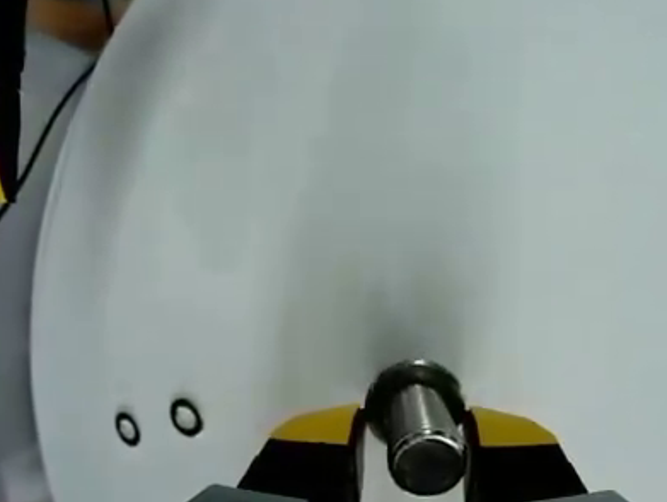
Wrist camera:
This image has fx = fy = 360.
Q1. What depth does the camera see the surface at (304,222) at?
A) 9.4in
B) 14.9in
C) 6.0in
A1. C) 6.0in

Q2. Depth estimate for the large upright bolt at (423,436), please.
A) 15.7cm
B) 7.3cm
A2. B) 7.3cm

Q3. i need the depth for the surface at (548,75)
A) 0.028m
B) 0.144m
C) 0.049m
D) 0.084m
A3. B) 0.144m

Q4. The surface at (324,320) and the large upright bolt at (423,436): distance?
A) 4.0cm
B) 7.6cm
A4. B) 7.6cm

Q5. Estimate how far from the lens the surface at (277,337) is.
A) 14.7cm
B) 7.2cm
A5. A) 14.7cm

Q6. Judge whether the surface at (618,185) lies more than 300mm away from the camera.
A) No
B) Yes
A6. A) No

